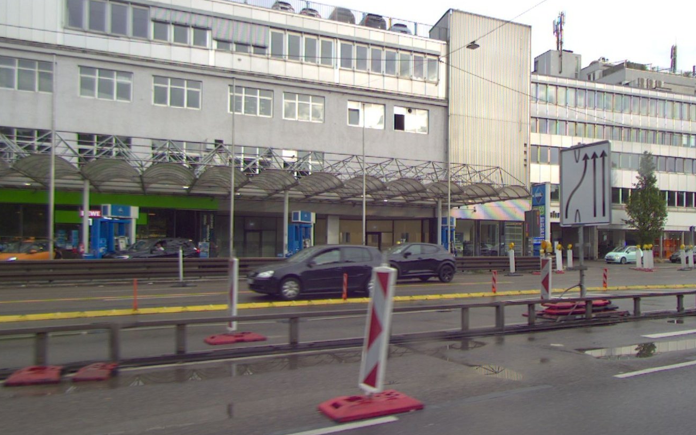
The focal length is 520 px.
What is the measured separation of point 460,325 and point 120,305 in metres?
7.42

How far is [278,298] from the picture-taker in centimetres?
1316

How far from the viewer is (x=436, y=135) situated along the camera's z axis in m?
40.8

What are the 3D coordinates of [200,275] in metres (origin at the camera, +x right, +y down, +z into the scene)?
(-6.06, 2.29, 21.98)

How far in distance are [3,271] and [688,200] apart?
66.3 metres

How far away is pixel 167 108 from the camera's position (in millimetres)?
34197

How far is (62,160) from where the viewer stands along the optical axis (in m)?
26.0

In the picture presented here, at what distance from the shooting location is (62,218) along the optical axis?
31968 mm

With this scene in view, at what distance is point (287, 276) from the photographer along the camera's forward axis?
46.7 ft

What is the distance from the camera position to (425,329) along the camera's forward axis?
8361mm

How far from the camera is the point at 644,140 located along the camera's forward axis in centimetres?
5350

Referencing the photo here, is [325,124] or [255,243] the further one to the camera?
[255,243]

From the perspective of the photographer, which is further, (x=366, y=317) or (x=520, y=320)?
(x=520, y=320)

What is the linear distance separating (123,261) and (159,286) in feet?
15.4

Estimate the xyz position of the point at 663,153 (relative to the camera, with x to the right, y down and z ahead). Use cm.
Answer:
(3384, -663, 5440)

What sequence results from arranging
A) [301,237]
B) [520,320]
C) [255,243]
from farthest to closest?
[255,243] → [301,237] → [520,320]

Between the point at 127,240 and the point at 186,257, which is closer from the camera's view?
the point at 186,257

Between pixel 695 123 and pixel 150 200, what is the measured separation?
61.0 metres

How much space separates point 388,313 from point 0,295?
1346 cm

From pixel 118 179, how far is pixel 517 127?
1187 inches

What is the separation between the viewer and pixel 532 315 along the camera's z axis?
1062 cm

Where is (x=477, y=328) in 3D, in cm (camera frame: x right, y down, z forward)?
(220, 180, 868)

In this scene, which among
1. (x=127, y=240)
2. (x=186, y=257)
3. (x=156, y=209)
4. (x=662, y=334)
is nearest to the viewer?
(x=662, y=334)
